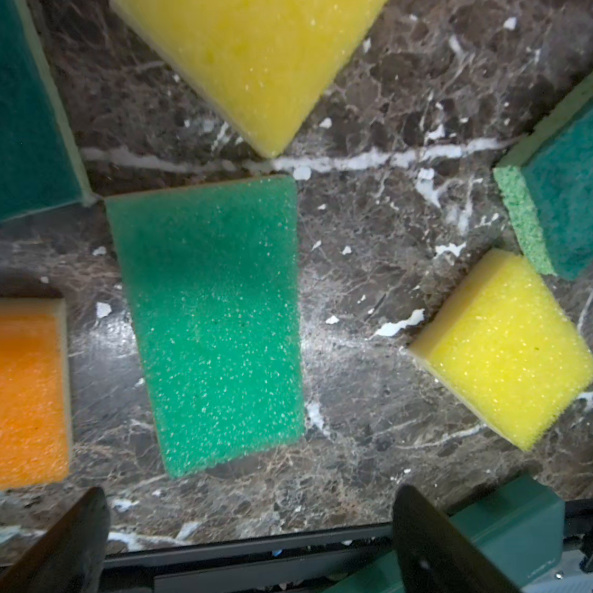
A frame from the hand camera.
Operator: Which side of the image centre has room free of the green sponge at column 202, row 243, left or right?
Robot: right
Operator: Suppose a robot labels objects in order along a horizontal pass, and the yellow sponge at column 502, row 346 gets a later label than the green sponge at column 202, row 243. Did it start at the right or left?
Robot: left
